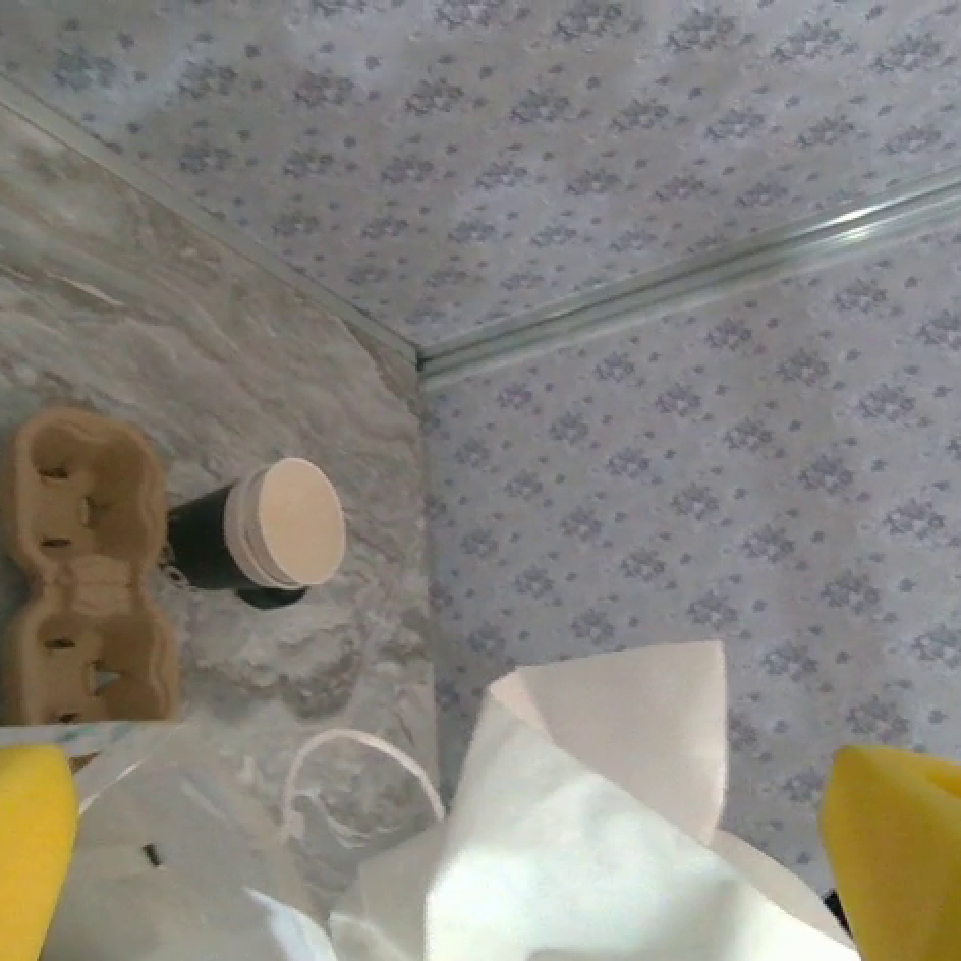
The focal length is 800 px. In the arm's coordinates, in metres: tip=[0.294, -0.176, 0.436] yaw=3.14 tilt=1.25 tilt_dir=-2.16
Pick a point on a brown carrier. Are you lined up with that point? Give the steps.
Brown carrier: at (80, 560)
Going straight down, the gripper lands: left of the picture
Error right in the picture ≈ 0.180 m
Error up in the picture ≈ 0.166 m
Picture right, in the arm's axes = (cos(yaw), sin(yaw)) = (cos(3.14), sin(3.14)) = (-1.000, 0.002)
Picture up, in the arm's axes = (-sin(yaw), cos(yaw)) = (-0.002, -1.000)
Move = error right × picture right + error up × picture up = 0.180 × (-1.000, 0.002) + 0.166 × (-0.002, -1.000) = (-0.180, -0.166) m
New position = tip + move = (0.294, -0.176) + (-0.180, -0.166) = (0.114, -0.342) m
Distance to move = √((-0.180)² + (-0.166)²) = 0.245 m
Lined up (within 0.02 m)? 0.245 ≥ 0.02, so no
